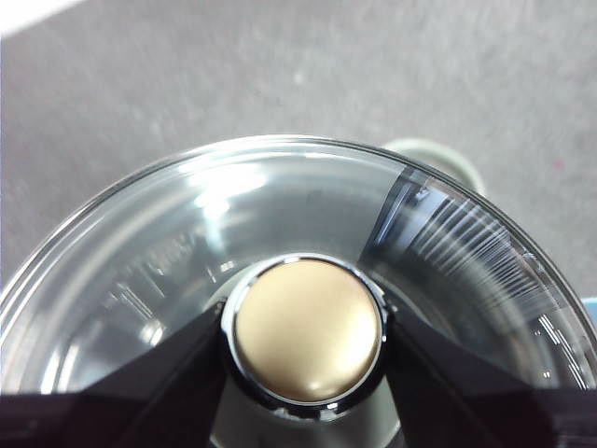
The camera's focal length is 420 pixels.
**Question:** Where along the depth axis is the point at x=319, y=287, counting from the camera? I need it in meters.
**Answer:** 0.109

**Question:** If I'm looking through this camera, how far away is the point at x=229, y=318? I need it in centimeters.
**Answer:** 10.5

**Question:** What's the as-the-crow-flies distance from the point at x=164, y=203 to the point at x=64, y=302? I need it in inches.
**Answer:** 2.2

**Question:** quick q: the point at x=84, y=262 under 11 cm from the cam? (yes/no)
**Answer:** no

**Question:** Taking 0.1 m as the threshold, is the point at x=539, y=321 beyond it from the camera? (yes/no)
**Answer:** yes

